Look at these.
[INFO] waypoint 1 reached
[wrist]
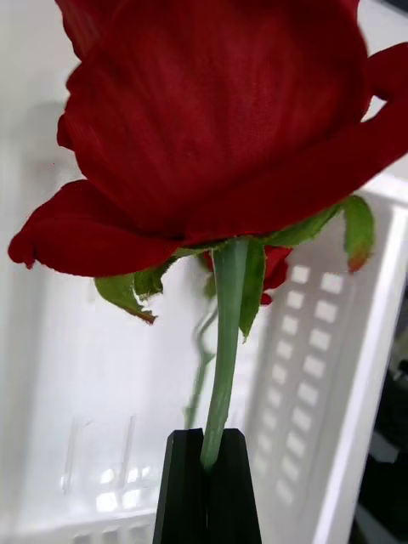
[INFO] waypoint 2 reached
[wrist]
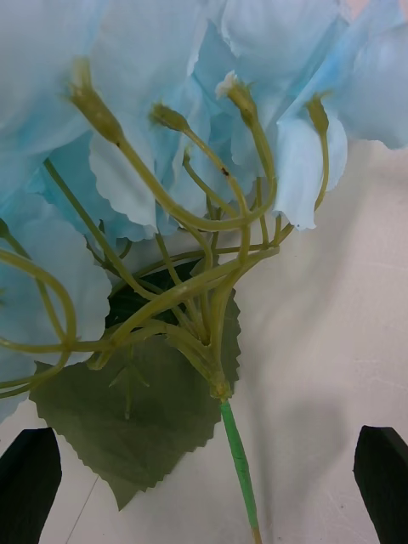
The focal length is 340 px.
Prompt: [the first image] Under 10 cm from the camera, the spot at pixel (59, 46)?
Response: No

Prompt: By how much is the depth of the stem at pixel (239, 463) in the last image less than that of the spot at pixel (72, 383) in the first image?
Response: 16.9 cm

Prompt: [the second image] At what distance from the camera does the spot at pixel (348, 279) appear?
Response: 11.5 cm

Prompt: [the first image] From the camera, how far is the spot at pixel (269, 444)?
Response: 31.4 cm

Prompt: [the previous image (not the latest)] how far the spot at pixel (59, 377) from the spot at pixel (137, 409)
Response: 7.7 cm

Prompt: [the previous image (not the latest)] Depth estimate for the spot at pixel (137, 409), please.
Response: 30.8 cm

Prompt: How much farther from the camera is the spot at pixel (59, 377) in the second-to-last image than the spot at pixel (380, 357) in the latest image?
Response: 16.7 cm

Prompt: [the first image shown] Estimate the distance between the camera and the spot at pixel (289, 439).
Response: 29.3 cm

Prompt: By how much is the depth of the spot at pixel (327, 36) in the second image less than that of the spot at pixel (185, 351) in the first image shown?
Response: 23.9 cm

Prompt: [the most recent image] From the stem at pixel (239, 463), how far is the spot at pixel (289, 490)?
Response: 2.1 cm

